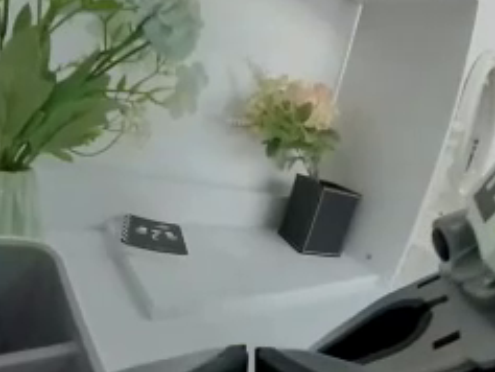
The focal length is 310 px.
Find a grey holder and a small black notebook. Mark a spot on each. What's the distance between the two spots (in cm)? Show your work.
Grey holder: at (30, 339), depth ~ 16.9 cm
Small black notebook: at (147, 235), depth ~ 38.2 cm
Offset across the image ~ 4.4 cm
Depth offset = 38.2 - 16.9 = 21.3 cm
Distance = sqrt(offset across the image**2 + depth offset**2) = sqrt(4.4**2 + 21.3**2) = 21.7 cm
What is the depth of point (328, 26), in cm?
55.6
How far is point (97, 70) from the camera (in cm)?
16.8
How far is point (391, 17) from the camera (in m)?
0.53
